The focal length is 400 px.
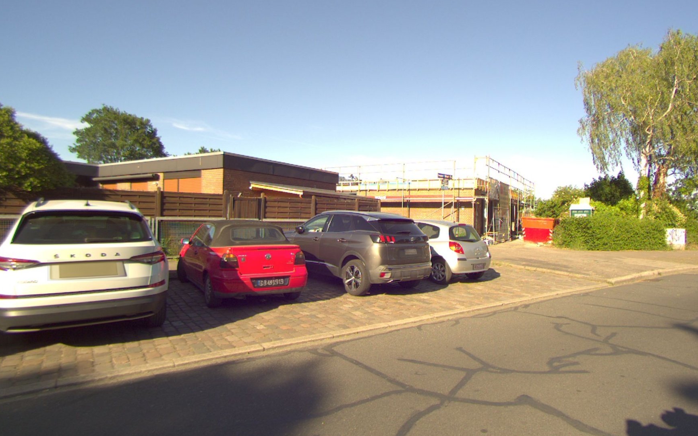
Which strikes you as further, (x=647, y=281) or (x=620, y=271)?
(x=620, y=271)

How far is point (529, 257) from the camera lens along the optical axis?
14.0 m

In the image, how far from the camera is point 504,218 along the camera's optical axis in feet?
94.1

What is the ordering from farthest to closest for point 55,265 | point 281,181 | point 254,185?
point 281,181
point 254,185
point 55,265

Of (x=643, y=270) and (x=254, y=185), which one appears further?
(x=254, y=185)

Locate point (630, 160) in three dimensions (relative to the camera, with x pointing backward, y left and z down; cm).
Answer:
(-2591, -1855, -362)

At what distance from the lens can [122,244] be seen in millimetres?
4516

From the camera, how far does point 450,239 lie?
943 cm

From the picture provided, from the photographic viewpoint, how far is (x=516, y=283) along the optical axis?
377 inches

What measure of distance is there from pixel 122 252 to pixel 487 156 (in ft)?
62.8

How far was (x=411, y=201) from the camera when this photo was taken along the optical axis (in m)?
24.1

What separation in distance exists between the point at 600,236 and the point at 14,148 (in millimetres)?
22378

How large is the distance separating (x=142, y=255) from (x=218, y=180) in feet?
34.8

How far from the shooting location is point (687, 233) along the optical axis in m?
21.1

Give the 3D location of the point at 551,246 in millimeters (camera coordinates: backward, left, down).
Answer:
(-18660, -9574, 1304)

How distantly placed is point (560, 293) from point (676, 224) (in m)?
17.8

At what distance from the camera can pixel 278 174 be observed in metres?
17.5

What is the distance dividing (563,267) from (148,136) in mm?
70414

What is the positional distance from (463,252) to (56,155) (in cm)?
1027

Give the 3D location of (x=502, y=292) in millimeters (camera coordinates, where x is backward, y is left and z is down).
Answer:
(-8323, -3227, 1517)

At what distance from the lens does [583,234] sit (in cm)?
1916

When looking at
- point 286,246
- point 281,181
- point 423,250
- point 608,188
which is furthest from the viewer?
point 608,188

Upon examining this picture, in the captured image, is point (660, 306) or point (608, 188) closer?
point (660, 306)
